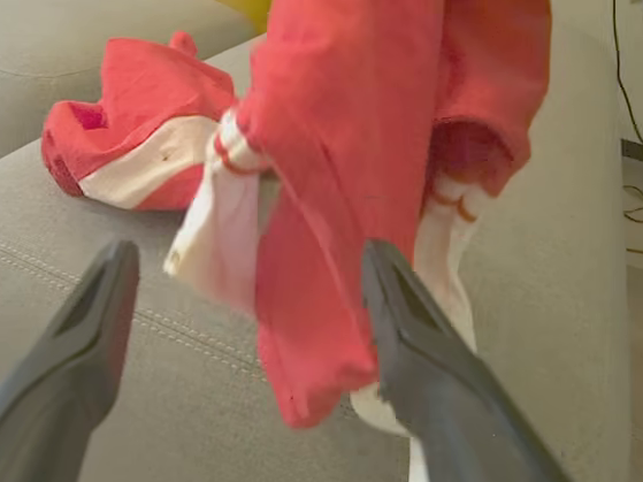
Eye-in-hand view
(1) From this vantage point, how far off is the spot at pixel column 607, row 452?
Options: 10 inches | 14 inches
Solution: 14 inches
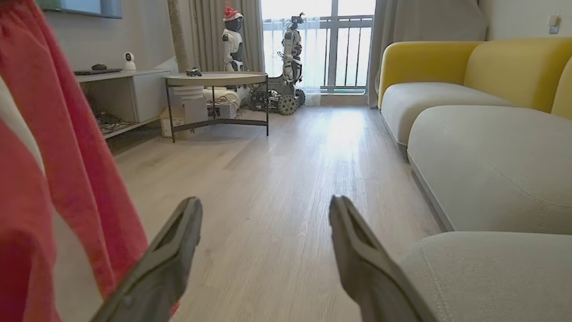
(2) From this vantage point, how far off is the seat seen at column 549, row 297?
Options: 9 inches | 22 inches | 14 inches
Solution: 14 inches
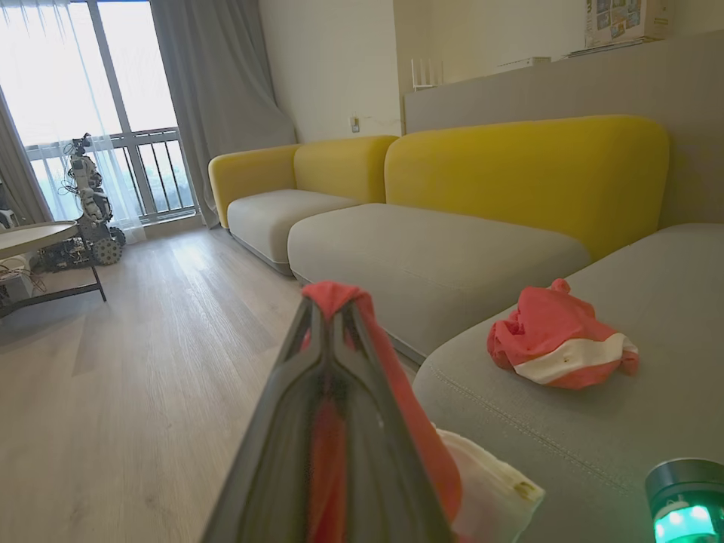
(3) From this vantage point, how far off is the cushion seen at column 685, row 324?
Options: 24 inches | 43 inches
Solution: 24 inches
